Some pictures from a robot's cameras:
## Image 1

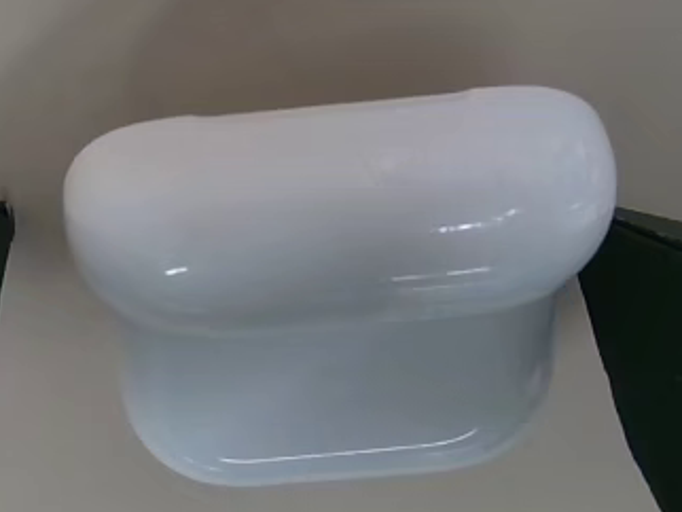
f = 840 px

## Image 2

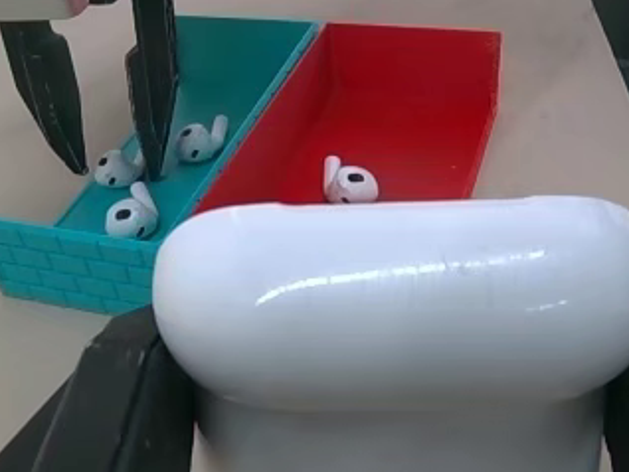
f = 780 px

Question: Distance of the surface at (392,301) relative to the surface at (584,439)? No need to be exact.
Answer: 3 centimeters

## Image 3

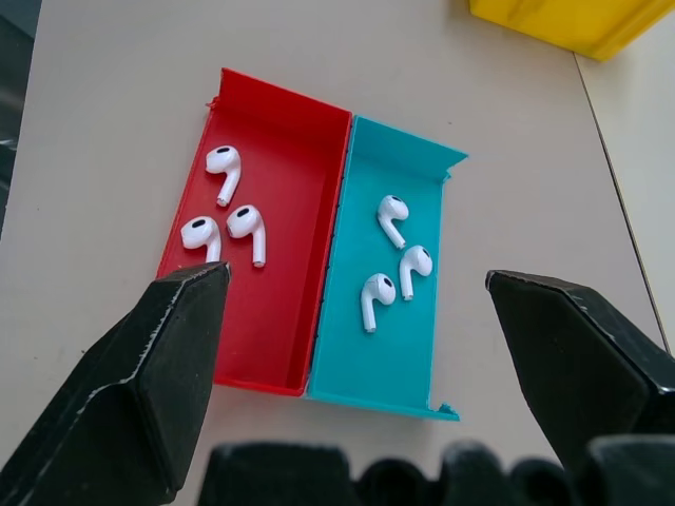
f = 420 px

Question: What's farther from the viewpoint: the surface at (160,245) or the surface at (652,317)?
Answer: the surface at (652,317)

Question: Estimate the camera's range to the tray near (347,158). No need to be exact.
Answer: 21 centimeters

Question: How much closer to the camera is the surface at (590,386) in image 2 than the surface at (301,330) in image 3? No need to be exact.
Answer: 12 centimeters

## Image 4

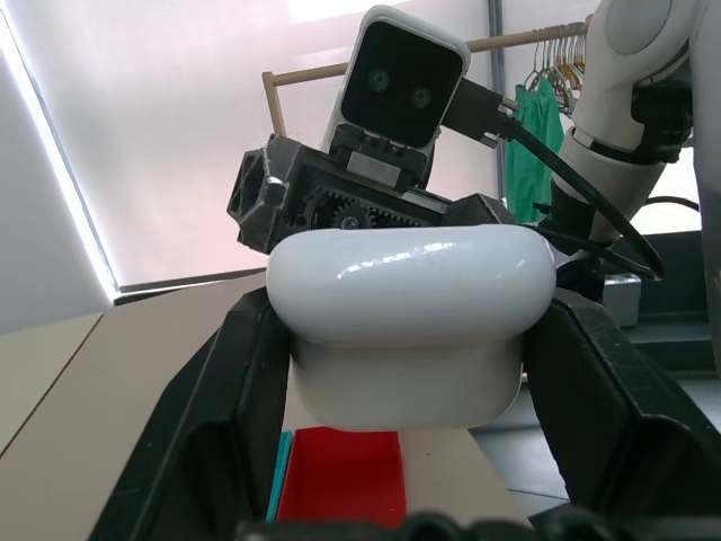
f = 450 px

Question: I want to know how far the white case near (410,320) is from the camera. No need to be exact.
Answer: 8 centimeters

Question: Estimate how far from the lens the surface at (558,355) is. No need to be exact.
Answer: 8 centimeters

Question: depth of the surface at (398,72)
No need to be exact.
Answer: 16 centimeters

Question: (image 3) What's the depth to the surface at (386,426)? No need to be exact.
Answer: 21 centimeters

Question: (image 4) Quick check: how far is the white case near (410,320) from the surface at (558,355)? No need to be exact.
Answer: 3 centimeters

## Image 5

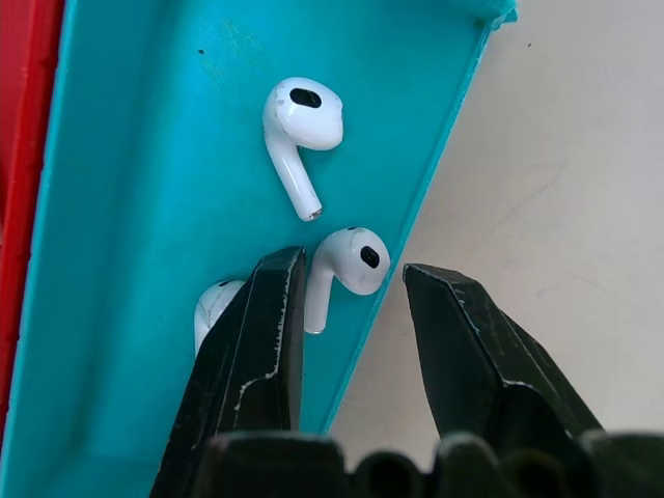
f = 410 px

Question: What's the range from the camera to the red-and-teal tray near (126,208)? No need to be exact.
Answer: 9 centimeters

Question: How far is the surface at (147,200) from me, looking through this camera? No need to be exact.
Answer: 10 centimeters

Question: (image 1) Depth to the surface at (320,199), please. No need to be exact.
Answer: 7 centimeters

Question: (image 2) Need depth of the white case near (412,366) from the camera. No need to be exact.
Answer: 7 centimeters

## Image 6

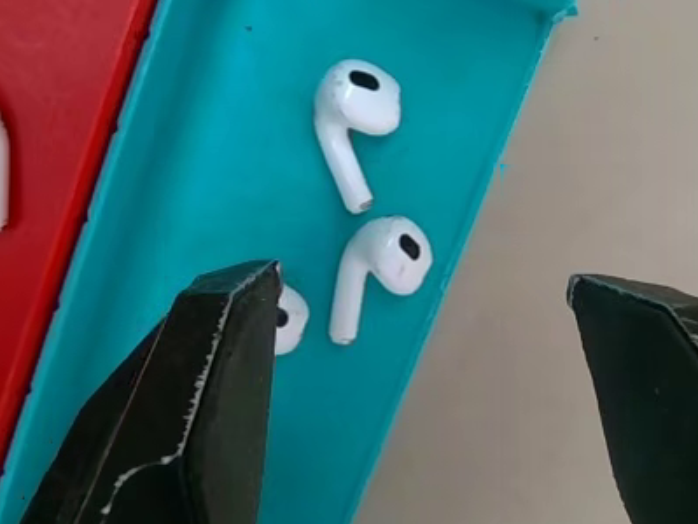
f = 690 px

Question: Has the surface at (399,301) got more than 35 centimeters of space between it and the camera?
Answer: no

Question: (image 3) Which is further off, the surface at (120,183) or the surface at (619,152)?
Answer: the surface at (619,152)

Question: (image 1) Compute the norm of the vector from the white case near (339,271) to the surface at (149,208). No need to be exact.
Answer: 2 centimeters

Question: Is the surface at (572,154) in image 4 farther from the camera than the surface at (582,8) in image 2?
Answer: no

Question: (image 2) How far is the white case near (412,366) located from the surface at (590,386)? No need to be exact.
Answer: 2 centimeters

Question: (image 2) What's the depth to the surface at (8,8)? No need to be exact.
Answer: 20 centimeters

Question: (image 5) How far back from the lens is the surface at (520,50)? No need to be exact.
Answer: 10 centimeters

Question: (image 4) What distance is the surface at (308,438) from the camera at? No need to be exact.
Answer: 31 centimeters

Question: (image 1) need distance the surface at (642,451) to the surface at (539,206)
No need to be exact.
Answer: 3 centimeters

